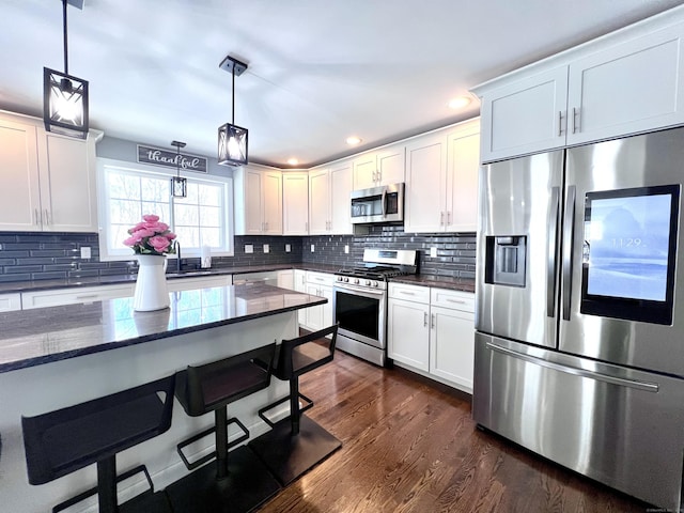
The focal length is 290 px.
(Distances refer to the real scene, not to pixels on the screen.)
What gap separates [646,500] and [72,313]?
3.07 meters

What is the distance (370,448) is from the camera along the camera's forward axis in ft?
6.22

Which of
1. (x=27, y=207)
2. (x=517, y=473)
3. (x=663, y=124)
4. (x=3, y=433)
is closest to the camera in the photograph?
(x=3, y=433)

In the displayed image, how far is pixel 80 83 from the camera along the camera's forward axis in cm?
131

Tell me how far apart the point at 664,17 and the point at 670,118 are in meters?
0.47

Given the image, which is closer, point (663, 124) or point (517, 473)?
point (663, 124)

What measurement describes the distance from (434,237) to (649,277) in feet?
6.16

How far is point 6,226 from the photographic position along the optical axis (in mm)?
2518

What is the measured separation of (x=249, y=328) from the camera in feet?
6.13

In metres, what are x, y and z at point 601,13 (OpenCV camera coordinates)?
(1.31, -1.23, 1.48)

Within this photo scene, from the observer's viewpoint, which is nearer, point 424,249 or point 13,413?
point 13,413

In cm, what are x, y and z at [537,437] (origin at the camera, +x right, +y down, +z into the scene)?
(119, 111, 179)

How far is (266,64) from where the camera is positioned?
75.4 inches

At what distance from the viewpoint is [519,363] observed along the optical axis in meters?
1.86

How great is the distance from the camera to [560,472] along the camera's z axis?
1718 mm

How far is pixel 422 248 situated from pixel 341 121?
1617mm

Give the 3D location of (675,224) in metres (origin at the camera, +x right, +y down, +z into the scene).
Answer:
(1.58, -0.15, 1.39)

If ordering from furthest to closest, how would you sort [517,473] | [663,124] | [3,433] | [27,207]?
[27,207] → [517,473] → [663,124] → [3,433]

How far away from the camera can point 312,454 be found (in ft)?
5.97

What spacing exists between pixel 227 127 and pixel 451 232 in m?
2.17

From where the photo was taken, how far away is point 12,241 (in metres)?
2.77

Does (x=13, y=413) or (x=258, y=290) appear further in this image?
(x=258, y=290)

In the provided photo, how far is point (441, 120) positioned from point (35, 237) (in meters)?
4.11
